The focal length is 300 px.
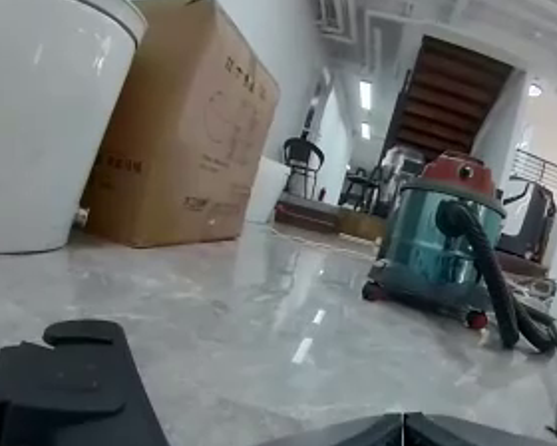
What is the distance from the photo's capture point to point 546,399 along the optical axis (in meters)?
0.266

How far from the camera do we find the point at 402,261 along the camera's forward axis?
73.0cm

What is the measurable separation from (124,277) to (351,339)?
415 millimetres

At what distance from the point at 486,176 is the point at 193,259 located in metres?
0.780

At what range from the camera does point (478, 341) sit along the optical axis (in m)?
0.502

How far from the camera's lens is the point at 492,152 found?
3410 millimetres

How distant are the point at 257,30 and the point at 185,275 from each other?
8.660ft

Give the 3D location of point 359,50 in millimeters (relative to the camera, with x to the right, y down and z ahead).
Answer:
(1042, -2666, 4297)

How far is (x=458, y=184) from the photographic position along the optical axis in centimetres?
64.4

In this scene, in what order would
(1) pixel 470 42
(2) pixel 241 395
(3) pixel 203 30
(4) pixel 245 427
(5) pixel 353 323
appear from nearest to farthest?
(4) pixel 245 427, (2) pixel 241 395, (5) pixel 353 323, (3) pixel 203 30, (1) pixel 470 42

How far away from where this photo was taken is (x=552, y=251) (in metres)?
2.537

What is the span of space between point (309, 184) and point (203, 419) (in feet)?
13.297

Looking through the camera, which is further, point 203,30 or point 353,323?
point 203,30

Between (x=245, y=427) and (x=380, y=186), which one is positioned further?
(x=380, y=186)

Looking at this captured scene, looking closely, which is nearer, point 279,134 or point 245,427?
point 245,427

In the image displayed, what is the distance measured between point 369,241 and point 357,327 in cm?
276.8

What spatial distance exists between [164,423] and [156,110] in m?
0.736

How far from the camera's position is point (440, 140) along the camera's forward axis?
4.518 m

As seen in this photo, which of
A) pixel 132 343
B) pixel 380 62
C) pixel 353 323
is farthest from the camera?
pixel 380 62

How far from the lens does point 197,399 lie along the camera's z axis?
0.259 m

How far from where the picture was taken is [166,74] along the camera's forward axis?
0.776m

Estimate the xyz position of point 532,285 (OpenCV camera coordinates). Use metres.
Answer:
(1.812, 0.429, 1.622)

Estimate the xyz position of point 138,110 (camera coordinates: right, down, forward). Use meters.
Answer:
(-0.364, -0.281, 0.789)
